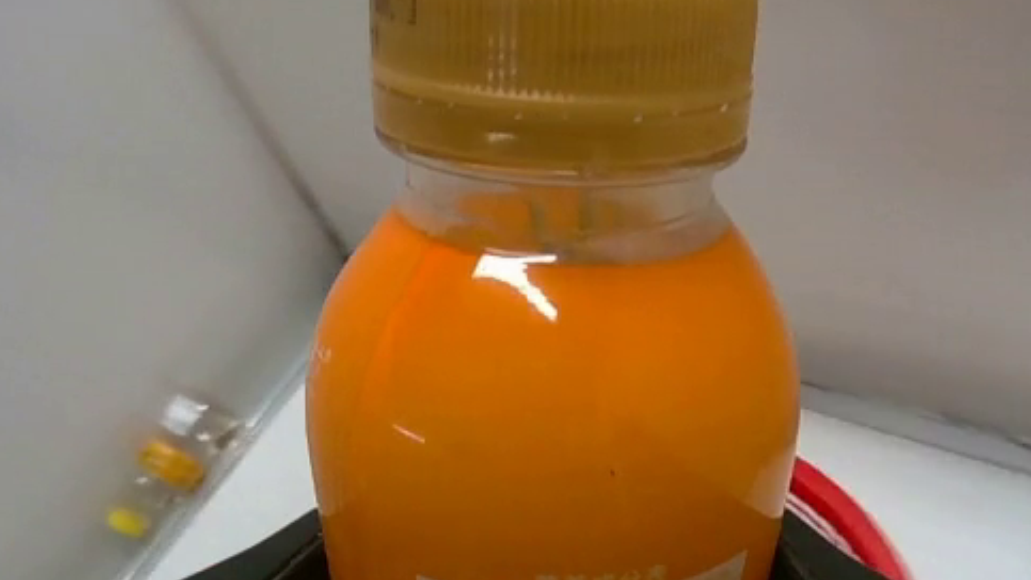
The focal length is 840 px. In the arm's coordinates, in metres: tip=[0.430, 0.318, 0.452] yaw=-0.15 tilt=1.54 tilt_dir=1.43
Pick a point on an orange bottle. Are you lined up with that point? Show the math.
Orange bottle: pixel (553, 478)
Spot straight below the gripper: (560, 497)
Offset right in the image ~ 0.015 m
Offset up in the image ~ -0.030 m (as if seen from straight overhead; perspective puts the point's pixel above the landing spot)
Image right, in the arm's axes = (cos(yaw), sin(yaw)) = (cos(-0.15), sin(-0.15)) = (0.989, -0.149)
Image up, in the arm's axes = (-sin(yaw), cos(yaw)) = (0.149, 0.989)
Move = offset right * image right + offset up * image up = 0.015 * (0.989, -0.149) + (-0.030) * (0.149, 0.989) = (0.010, -0.032) m
Target = tip + move = (0.430, 0.318) + (0.010, -0.032) = (0.440, 0.286) m
Length of the move = sqrt(0.010**2 + (-0.032)**2) = 0.034 m
Lined up (within 0.02 m)? 0.034 >= 0.02, so no
